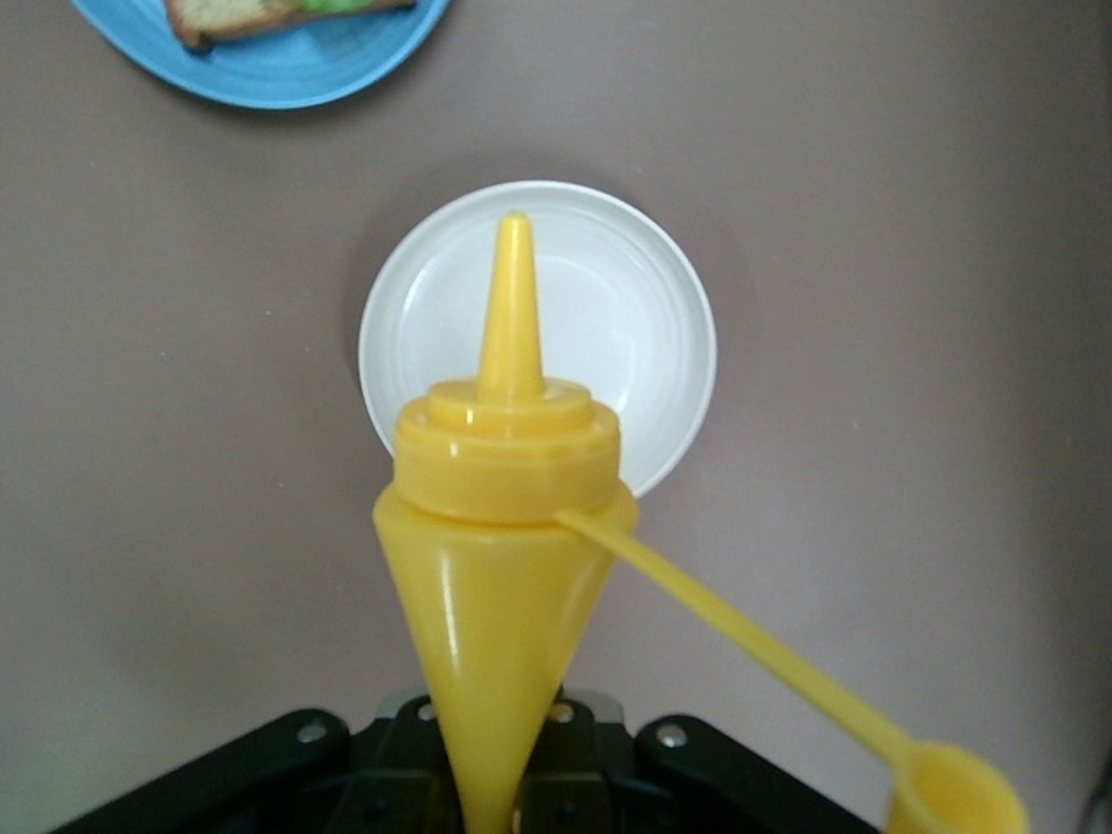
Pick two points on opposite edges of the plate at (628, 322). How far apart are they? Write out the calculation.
Actual span ≈ 18.9 cm
Edges: (369, 297), (715, 359)
Apparent span = √((715 − 369)² + (359 − 297)²) = 352 px
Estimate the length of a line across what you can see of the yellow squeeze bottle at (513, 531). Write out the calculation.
Actual span ≈ 3.8 cm
Edges: (393, 482), (608, 570)
Apparent span = √((608 − 393)² + (570 − 482)²) = 232 px
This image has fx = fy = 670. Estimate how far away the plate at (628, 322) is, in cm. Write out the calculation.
Depth = focal length × actual span / apparent span = 670 × 18.9 / 352 = 36.0 cm
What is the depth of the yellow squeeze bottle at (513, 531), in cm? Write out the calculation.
Depth = focal length × actual span / apparent span = 670 × 3.8 / 232 = 11.0 cm
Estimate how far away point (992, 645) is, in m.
0.51
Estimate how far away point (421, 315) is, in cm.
37.0
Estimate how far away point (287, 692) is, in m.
0.46
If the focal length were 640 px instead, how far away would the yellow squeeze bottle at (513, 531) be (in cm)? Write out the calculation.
Depth = focal length × actual span / apparent span = 640 × 3.8 / 232 = 10.5 cm
